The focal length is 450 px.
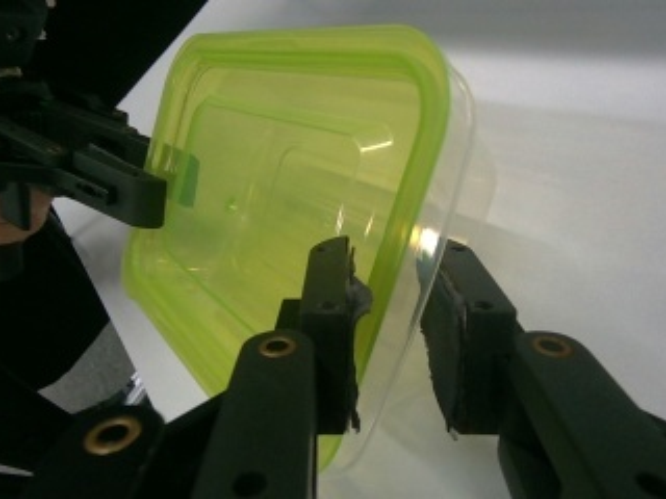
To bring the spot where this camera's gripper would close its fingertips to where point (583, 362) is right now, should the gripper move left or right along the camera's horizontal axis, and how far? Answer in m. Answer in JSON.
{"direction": "right", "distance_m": 0.024}

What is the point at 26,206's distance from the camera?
19.8 centimetres

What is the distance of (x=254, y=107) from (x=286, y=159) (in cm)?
2.7

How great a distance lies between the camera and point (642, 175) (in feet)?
0.45

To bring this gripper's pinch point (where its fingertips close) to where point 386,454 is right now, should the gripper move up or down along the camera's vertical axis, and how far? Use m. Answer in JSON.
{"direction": "down", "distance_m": 0.058}

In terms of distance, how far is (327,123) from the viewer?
162 millimetres

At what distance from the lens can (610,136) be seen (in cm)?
15.0

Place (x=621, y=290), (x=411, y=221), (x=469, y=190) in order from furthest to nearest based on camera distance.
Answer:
(x=469, y=190), (x=621, y=290), (x=411, y=221)

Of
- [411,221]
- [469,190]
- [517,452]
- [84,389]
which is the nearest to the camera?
[517,452]

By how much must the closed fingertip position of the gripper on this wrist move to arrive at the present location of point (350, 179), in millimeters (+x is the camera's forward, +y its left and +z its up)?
(46, 7, 31)

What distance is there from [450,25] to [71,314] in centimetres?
128.1

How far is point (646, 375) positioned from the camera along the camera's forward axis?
0.371 ft

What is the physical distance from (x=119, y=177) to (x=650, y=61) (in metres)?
0.20

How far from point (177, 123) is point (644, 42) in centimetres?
19.2

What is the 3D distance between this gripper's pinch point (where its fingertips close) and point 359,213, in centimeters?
4.6

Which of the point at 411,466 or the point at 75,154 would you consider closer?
the point at 411,466

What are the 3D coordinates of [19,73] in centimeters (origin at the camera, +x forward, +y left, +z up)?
(22.3, 15.1, 8.5)

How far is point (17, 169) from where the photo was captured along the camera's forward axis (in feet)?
0.59

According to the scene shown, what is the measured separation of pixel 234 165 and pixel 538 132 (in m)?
0.12

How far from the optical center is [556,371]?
63mm

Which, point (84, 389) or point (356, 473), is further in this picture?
point (84, 389)

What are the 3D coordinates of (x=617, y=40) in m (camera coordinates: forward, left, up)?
(0.167, -0.108, 0.080)

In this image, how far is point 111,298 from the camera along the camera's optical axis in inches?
11.16

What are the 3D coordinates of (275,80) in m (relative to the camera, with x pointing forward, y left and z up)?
(0.175, 0.022, 0.065)

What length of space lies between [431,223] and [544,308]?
6.5 centimetres

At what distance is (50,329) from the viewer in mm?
1204

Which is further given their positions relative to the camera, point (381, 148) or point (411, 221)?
point (381, 148)
